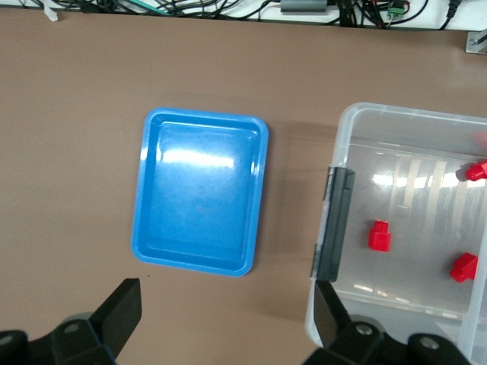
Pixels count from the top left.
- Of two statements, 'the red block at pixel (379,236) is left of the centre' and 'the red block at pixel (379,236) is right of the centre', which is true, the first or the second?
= the second
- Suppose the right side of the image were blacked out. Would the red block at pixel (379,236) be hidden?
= yes
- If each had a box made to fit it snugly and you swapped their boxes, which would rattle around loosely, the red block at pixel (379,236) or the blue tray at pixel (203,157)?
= the red block
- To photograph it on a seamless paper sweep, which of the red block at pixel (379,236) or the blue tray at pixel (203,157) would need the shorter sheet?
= the red block
